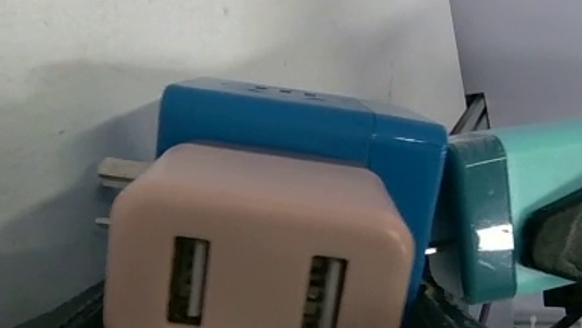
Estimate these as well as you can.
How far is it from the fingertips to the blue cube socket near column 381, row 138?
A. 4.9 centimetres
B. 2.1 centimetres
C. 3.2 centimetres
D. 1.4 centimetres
A
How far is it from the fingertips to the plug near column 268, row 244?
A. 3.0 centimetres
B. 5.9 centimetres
B
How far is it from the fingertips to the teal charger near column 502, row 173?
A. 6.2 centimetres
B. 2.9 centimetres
A
